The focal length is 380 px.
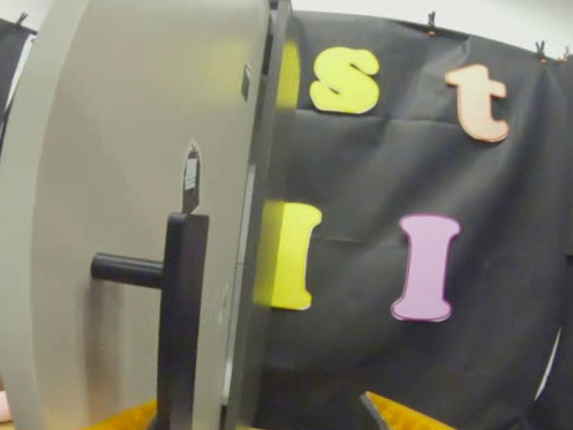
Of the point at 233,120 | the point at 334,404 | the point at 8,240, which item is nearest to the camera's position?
the point at 8,240

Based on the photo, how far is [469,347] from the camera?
2.089 ft

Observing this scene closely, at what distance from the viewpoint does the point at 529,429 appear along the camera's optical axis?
56.0cm

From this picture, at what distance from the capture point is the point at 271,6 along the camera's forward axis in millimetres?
386

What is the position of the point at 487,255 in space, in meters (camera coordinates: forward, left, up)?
(0.661, -0.405, -0.079)

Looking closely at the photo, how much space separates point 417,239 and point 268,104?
1.494 ft

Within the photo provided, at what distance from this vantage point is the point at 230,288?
0.34 m

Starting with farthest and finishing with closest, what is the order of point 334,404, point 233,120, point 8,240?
point 334,404 → point 233,120 → point 8,240

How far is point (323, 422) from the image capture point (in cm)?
65.7

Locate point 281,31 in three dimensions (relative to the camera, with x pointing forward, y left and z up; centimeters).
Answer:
(37.8, 0.1, 24.1)

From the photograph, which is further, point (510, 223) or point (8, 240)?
point (510, 223)

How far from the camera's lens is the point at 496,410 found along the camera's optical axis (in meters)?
0.60

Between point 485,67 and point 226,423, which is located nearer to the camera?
point 226,423

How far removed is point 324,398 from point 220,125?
2.151ft

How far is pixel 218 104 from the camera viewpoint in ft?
0.77

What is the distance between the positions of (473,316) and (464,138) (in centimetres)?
41.4

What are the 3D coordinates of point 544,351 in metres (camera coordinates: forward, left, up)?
(0.603, -0.569, -0.303)

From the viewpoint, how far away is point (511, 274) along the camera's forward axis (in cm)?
64.5

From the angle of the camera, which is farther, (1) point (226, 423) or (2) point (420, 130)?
(2) point (420, 130)

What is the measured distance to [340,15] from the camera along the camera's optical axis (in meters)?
0.80

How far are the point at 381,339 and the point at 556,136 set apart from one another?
0.66 meters

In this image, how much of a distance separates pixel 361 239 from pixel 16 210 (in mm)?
663

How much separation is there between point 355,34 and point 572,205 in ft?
2.16
